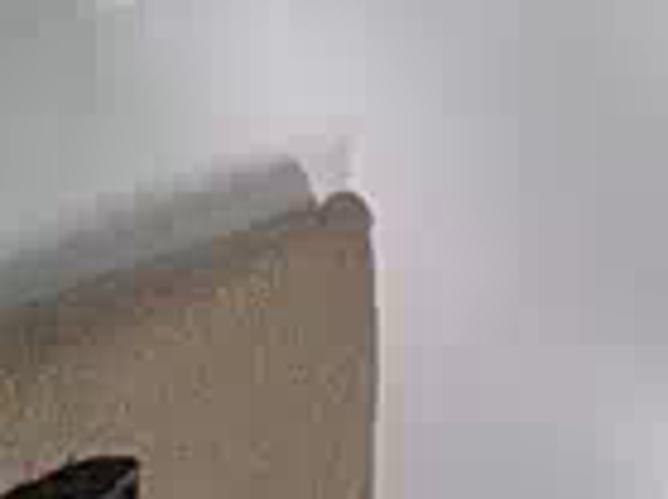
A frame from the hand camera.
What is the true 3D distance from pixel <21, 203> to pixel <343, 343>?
13.2 cm
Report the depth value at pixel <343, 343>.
39.0 cm
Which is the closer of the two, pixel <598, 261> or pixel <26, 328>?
pixel <26, 328>
